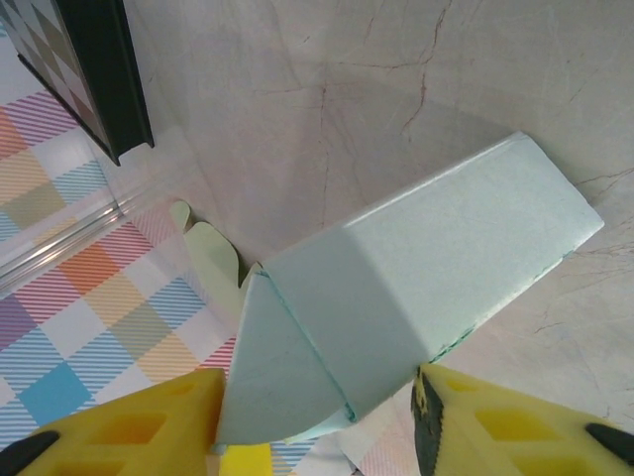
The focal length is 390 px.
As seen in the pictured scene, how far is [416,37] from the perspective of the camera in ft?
0.449

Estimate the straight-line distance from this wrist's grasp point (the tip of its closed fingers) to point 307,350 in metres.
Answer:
0.013

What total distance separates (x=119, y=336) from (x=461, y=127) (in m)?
0.784

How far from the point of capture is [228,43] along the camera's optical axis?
8.50 inches

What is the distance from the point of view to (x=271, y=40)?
7.48 inches

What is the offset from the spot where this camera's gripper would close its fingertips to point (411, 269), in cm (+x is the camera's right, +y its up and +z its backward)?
(2.3, 2.8, -0.5)

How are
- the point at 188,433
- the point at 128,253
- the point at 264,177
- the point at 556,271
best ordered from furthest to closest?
the point at 128,253 > the point at 264,177 > the point at 556,271 > the point at 188,433

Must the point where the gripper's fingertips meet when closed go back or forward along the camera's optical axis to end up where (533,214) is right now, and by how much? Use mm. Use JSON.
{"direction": "forward", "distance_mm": 23}

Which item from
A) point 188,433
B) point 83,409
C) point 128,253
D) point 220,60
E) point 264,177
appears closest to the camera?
point 188,433

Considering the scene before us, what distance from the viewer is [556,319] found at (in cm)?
16.7

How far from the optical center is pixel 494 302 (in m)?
0.101

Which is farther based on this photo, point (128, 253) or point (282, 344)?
point (128, 253)

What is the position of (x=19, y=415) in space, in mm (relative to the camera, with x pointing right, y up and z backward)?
(-507, -304, -668)

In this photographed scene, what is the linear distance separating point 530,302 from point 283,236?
0.621 ft

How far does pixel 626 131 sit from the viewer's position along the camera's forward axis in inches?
4.31

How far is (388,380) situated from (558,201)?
0.266 feet

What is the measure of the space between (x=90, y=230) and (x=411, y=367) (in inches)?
34.93

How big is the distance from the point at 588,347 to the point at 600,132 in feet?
0.321

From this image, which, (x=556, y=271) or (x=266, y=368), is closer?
(x=266, y=368)

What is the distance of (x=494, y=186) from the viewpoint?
11.5 cm

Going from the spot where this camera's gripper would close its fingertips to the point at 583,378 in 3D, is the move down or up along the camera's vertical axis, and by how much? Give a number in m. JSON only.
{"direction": "down", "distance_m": 0.029}

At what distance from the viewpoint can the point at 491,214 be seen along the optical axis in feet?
0.364

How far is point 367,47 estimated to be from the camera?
6.06 inches

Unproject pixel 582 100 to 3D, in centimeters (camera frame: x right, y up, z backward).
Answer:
(7.9, 4.1, -11.3)

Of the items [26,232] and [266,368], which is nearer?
[266,368]

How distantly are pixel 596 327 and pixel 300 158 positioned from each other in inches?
6.58

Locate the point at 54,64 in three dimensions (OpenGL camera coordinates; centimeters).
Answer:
(-22.8, 15.4, -34.1)
